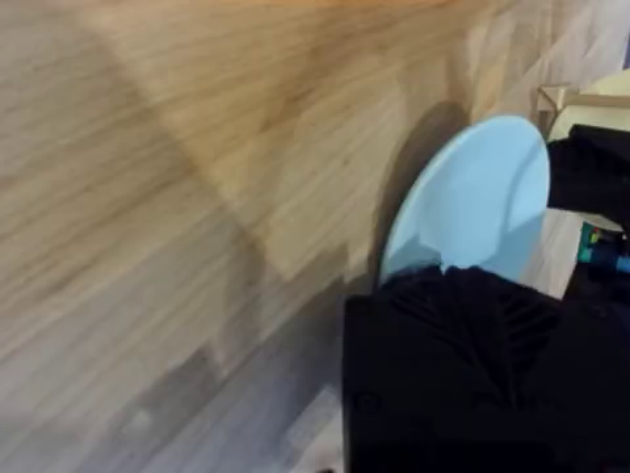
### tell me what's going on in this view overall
a black gripper is at the lower right, right up against a pale blue, plate-like disc on a light wood surface. the left side is mostly bare wood with some shadows, and there's something cream or pale yellow near the upper right edge.

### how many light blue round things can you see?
just one

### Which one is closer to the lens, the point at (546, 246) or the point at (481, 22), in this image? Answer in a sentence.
In the comparison between the point at (546, 246) and the point at (481, 22), the closer to the camera is the point at (481, 22).

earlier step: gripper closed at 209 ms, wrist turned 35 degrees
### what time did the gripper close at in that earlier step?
209 ms

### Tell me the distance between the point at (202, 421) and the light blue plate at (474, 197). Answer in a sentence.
A straight line from the point at (202, 421) to the light blue plate at (474, 197) would be 13.7 cm long.

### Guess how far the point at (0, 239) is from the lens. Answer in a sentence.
Measured from the camera, the point at (0, 239) is 7.7 cm away.

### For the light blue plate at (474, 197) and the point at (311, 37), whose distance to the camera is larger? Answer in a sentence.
Of the light blue plate at (474, 197) and the point at (311, 37), the camera is farther from the light blue plate at (474, 197).

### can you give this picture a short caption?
a robot's black gripper reaches over a pale blue disc on a wooden surface.

